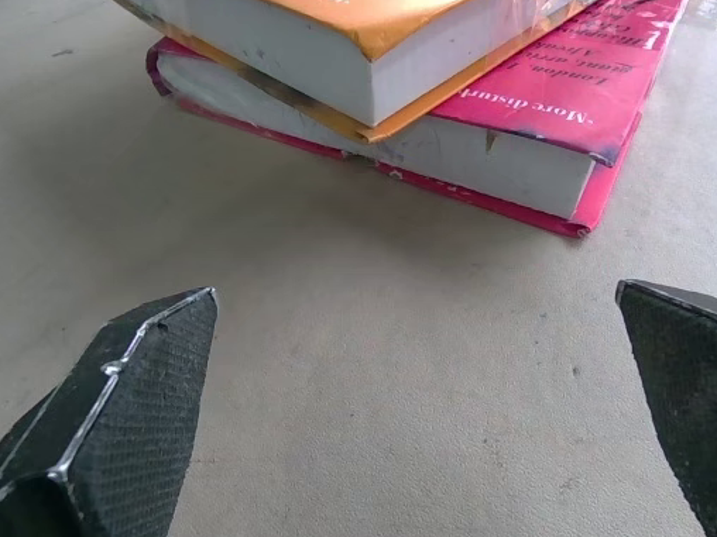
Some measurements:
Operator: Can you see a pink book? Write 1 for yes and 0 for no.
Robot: 1
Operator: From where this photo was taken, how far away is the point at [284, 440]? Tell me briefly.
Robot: Maybe 128 mm.
